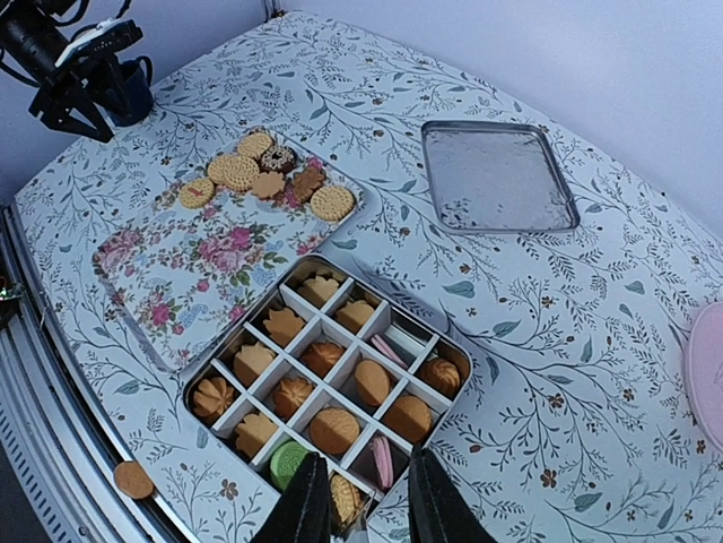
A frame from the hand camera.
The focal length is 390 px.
<question>Next: the point at x=456, y=148 or the divided tin located at x=390, y=308, which is closer to the camera? Answer in JSON.</question>
<answer>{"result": "divided tin located at x=390, y=308"}</answer>
<question>camera distance: the point at x=419, y=491 less than the point at x=84, y=35? Answer in JSON.</question>
<answer>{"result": true}</answer>
<question>distance from camera to the point at x=461, y=384 (mm)? Roughly is fine. Answer in JSON.</question>
<answer>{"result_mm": 299}</answer>
<question>Let me know the depth of the point at x=394, y=114. Measure in mm. Roughly is fine. Answer in JSON.</question>
<answer>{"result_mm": 521}</answer>
<question>Camera distance of the point at x=284, y=333 (mm)? Roughly is fine. Answer in JSON.</question>
<answer>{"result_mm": 330}</answer>
<question>I want to know how far the point at x=476, y=59 is from the camera. Measure in mm. Roughly is fine. Answer in JSON.</question>
<answer>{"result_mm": 557}</answer>
